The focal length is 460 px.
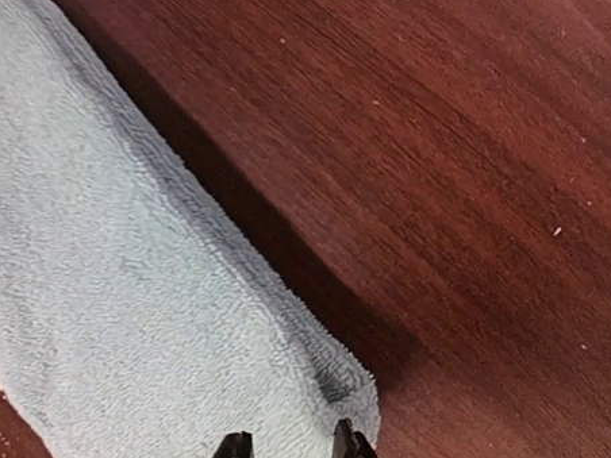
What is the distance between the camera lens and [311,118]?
13.7 cm

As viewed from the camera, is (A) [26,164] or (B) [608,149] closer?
(B) [608,149]

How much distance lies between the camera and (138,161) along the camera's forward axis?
0.137m

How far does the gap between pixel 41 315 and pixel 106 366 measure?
3.3cm

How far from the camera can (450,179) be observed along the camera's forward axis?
12.8 centimetres

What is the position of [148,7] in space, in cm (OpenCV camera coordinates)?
(-5.8, -8.1, 14.8)

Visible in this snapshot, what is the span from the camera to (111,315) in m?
0.145

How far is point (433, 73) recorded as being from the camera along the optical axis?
0.127m

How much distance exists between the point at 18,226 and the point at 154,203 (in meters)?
0.064

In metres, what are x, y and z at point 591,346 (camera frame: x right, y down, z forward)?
(0.089, 0.037, 0.121)

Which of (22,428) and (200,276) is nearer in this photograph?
(200,276)

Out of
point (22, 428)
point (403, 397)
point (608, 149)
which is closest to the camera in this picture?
point (608, 149)

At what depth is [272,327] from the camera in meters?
0.125

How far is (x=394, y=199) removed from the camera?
133 millimetres

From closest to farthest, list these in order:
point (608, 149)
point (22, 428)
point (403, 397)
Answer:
1. point (608, 149)
2. point (403, 397)
3. point (22, 428)

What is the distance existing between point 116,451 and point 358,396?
0.094 m

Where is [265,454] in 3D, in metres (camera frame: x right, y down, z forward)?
(-0.011, 0.067, 0.124)

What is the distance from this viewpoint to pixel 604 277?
11.9 cm

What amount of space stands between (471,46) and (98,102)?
121 millimetres

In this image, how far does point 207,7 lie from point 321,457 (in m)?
0.147

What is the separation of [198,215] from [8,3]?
0.408 feet

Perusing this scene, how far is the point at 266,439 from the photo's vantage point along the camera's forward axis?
0.412 ft
